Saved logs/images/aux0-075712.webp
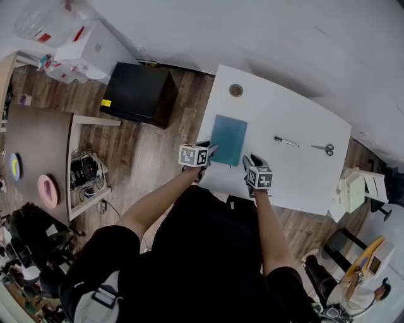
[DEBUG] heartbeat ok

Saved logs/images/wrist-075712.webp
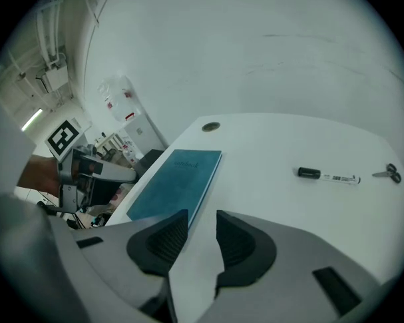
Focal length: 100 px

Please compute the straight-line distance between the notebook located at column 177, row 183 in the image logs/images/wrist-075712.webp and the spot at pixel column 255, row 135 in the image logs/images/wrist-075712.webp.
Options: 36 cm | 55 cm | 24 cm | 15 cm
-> 24 cm
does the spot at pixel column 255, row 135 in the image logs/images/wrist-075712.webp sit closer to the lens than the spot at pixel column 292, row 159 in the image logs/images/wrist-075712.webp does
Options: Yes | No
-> No
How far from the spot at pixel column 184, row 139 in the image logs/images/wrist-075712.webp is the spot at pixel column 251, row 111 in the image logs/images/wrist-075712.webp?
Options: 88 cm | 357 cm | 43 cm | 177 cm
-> 43 cm
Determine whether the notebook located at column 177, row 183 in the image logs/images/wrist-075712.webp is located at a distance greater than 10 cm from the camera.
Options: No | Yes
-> Yes
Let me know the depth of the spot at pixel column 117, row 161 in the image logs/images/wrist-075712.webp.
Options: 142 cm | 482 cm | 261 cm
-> 261 cm
